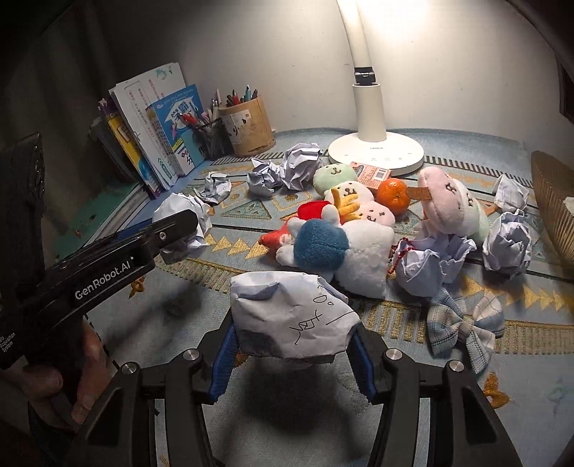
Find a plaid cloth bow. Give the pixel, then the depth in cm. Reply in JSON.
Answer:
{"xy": [463, 327], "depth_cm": 11.3}

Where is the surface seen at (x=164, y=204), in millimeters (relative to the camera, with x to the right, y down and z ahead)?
(-104, -42, 159)

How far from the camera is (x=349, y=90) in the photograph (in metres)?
0.326

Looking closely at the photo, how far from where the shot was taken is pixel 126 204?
402 mm

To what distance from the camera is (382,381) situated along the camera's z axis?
0.210 ft

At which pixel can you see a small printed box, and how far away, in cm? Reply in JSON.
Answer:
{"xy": [371, 174], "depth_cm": 24.4}

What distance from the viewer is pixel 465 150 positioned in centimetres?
27.8

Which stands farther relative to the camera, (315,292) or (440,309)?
(440,309)

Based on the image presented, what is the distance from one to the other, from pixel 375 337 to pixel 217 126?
1.762ft

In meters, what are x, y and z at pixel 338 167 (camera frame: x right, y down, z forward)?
(0.054, -0.096, 0.228)

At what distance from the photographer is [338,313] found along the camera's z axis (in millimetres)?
88

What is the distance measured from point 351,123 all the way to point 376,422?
470mm

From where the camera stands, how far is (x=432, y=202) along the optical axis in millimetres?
127

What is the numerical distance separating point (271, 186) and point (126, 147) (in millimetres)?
366

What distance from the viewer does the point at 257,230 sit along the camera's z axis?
26.3cm

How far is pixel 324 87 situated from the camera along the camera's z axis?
13.40 inches

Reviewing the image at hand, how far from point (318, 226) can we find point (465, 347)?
0.147 metres

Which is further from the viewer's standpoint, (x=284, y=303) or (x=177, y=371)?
(x=284, y=303)

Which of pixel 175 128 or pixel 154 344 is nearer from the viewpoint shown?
pixel 154 344
